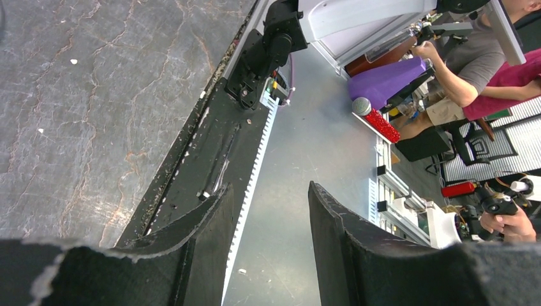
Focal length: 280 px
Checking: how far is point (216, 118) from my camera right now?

45.2cm

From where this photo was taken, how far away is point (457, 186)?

378.0cm

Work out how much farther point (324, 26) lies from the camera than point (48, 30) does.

11.0cm

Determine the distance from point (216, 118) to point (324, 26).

22.5cm

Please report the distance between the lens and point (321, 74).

74.5cm

